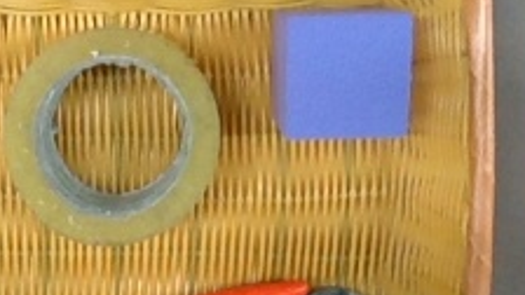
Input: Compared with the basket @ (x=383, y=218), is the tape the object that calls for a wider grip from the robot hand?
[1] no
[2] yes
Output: 1
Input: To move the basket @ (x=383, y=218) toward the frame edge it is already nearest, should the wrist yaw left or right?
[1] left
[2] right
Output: 1
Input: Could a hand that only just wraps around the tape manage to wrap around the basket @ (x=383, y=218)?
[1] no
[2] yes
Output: 1
